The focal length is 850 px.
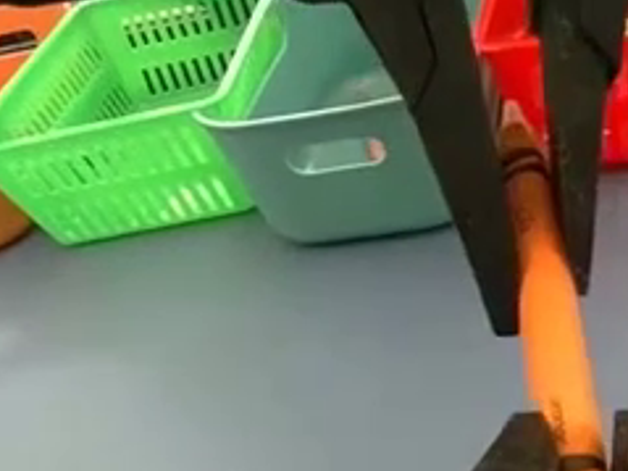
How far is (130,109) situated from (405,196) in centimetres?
22.1

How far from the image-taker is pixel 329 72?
421 mm

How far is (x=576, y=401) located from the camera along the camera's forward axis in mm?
102

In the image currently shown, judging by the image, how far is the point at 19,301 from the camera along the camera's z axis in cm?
37.6

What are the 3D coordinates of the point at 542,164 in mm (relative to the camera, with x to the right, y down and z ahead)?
(36, -11, 131)

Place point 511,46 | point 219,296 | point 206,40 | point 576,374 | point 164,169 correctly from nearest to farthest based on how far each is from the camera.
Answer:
1. point 576,374
2. point 511,46
3. point 219,296
4. point 164,169
5. point 206,40

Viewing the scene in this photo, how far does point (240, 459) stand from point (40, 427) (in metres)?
0.081

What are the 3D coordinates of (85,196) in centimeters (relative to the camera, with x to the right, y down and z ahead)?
(-8.7, -1.4, 36.9)

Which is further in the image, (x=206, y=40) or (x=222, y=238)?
(x=206, y=40)

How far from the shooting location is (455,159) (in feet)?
0.415

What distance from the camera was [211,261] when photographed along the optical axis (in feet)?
1.151

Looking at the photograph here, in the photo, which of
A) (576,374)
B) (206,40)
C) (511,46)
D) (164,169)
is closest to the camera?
(576,374)

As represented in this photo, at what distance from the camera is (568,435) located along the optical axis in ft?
0.322

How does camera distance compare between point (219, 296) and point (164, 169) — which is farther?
point (164, 169)

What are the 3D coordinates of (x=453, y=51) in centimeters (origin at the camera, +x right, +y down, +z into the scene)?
(2.0, -2.6, 12.5)

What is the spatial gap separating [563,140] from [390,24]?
30mm

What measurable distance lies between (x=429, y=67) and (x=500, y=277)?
33mm

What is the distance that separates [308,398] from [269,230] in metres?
0.105

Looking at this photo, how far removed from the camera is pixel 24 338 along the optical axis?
350mm

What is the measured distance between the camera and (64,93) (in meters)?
0.434

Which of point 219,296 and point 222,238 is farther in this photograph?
point 222,238

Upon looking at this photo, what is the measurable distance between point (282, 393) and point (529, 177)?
0.160 m

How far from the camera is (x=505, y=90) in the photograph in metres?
0.289
